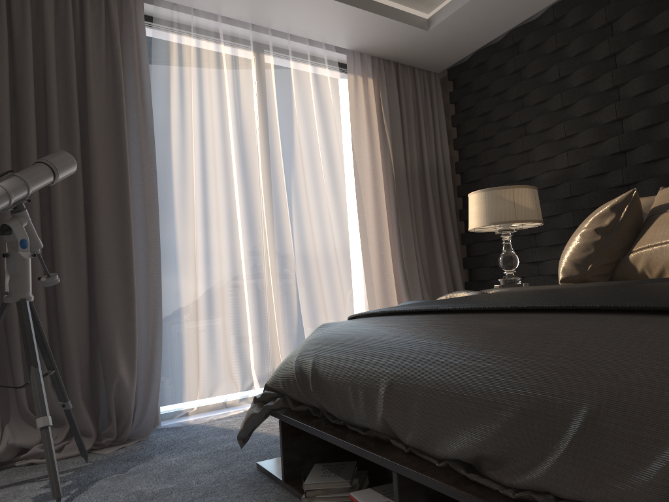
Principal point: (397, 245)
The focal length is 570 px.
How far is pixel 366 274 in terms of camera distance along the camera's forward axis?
4247mm

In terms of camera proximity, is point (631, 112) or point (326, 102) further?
point (326, 102)

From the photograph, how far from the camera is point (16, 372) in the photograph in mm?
2683

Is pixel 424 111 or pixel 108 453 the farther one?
pixel 424 111

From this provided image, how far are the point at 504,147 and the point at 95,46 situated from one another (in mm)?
2753

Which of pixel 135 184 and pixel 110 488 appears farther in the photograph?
pixel 135 184

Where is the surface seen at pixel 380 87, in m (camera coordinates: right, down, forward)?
(-0.13, -1.24, 4.51)

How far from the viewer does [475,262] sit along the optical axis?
182 inches

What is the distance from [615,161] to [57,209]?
3.10 meters

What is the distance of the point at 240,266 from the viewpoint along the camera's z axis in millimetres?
3566

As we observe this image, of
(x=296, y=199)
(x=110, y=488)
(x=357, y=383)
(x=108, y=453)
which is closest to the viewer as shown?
(x=357, y=383)

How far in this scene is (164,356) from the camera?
3276mm

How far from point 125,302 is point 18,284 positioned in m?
0.75

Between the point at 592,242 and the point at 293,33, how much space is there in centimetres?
271

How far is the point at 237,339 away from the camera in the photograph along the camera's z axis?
3555mm

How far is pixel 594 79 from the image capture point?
360 cm

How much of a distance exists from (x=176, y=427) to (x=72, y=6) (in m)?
2.38

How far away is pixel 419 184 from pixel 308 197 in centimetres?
102

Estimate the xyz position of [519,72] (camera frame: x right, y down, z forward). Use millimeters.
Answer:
(890, -1255, 4187)

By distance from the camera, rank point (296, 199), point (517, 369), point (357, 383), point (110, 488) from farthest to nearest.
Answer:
point (296, 199)
point (110, 488)
point (357, 383)
point (517, 369)

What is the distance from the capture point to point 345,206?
13.7ft

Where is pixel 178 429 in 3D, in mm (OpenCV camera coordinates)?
(-1197, 1007, 3138)

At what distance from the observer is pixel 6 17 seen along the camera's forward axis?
2884 millimetres
